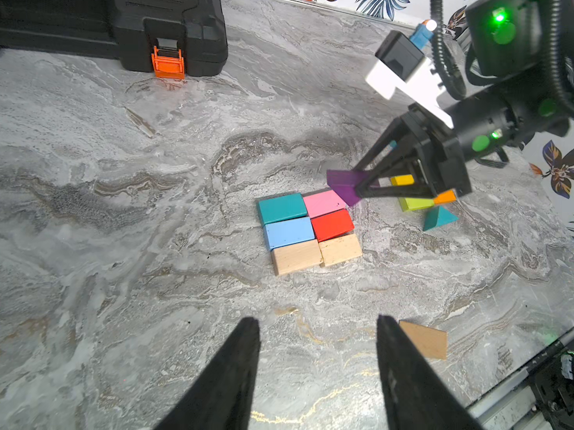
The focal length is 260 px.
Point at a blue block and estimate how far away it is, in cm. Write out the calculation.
Location: (292, 231)
Endpoints: (265, 238), (311, 226)
Size in pixels = sqrt((311 - 265)**2 + (238 - 226)**2) = 48 px
Real size ~ 6.1 cm
Depth = focal length * real size / size in pixels = 260 * 6.1 / 48 = 33.0 cm
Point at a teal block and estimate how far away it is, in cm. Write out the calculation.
Location: (279, 208)
Endpoints: (259, 213), (304, 203)
Size in pixels = sqrt((304 - 259)**2 + (213 - 203)**2) = 46 px
Real size ~ 5.9 cm
Depth = focal length * real size / size in pixels = 260 * 5.9 / 46 = 33.3 cm
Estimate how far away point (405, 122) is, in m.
0.257
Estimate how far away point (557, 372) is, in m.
0.395
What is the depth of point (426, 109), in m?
0.238
